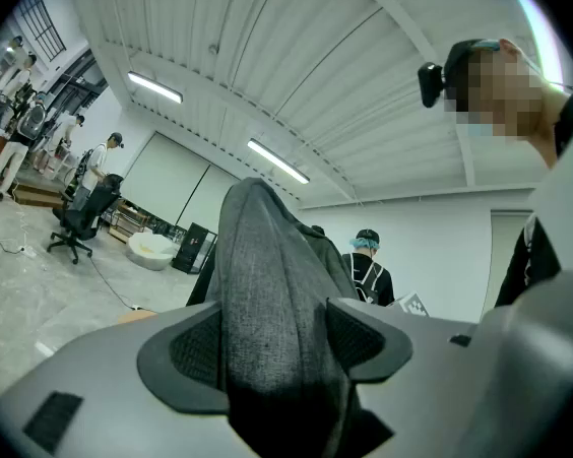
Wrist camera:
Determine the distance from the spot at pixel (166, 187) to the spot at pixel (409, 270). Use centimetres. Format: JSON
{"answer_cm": 463.2}
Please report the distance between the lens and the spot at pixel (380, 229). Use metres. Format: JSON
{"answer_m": 2.211}
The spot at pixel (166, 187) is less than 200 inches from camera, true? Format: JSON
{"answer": true}
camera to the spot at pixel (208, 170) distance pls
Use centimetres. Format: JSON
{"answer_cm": 320.9}
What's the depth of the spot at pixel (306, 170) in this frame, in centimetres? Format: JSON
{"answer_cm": 269.1}
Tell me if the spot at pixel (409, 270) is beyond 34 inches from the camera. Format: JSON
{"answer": true}
